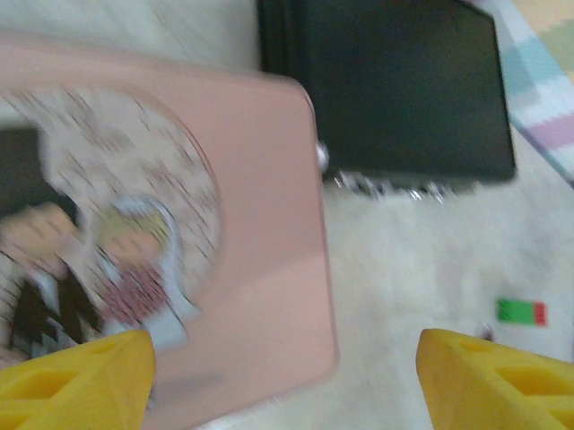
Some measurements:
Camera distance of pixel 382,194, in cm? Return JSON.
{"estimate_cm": 36.1}
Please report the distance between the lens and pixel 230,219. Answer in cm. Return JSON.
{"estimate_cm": 18.0}
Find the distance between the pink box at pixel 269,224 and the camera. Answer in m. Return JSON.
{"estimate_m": 0.192}
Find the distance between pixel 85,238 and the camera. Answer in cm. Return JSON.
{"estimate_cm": 14.5}
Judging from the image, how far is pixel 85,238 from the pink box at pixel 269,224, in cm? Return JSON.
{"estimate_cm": 8.9}
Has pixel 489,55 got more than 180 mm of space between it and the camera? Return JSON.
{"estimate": true}
